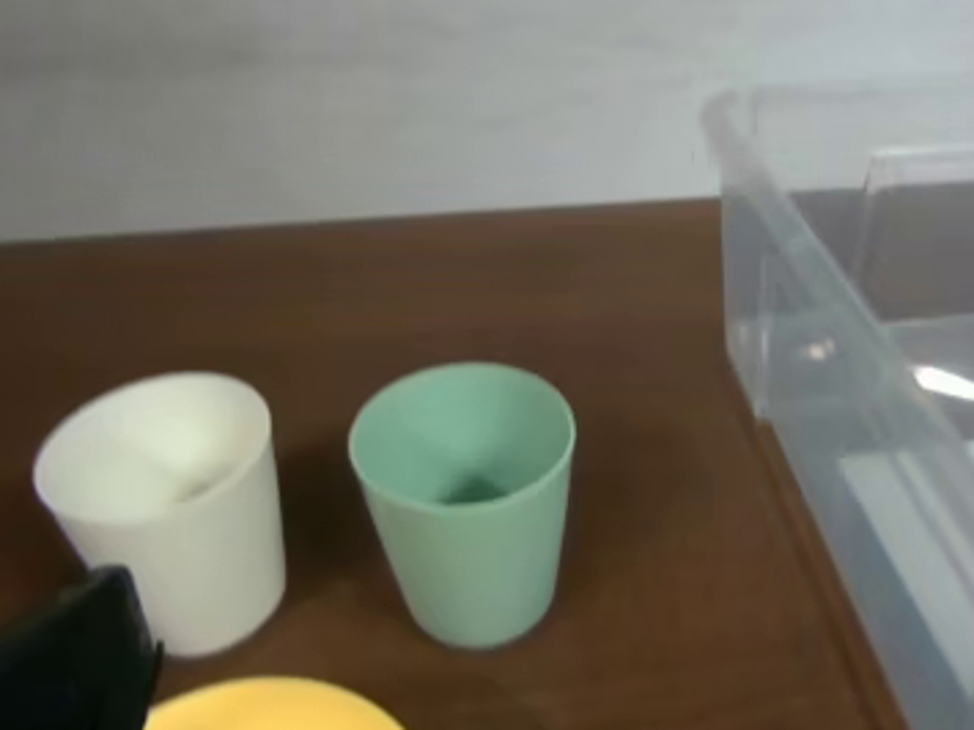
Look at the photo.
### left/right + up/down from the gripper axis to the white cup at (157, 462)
0.168 metres to the left, 0.140 metres down

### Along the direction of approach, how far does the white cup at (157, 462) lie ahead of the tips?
0.213 metres

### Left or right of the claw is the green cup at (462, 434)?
left

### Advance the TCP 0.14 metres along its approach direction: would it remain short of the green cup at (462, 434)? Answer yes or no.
yes

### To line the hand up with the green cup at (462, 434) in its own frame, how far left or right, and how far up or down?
0.048 metres to the left, 0.132 metres down

